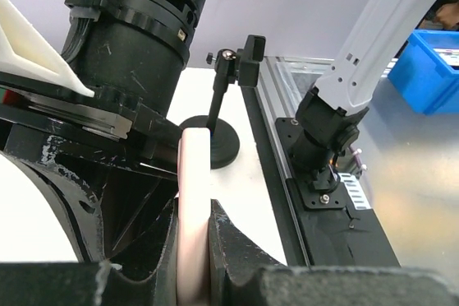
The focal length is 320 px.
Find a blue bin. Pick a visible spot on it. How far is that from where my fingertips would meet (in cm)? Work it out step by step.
Where the fingertips would meet: at (194, 206), depth ≈ 14.9 cm
Blue bin: at (427, 81), depth ≈ 66.5 cm
Forward = object depth - fingertip depth = 66.5 - 14.9 = 51.6 cm
Right of the fingertips ≈ 48.1 cm
Down from the fingertips ≈ -20.0 cm
Straight-line distance = √(forward² + right² + down²) = √(51.6² + 48.1² + (-20.0)²) = 73.3 cm
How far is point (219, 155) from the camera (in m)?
0.533
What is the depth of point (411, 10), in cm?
32.6
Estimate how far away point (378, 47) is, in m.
0.359
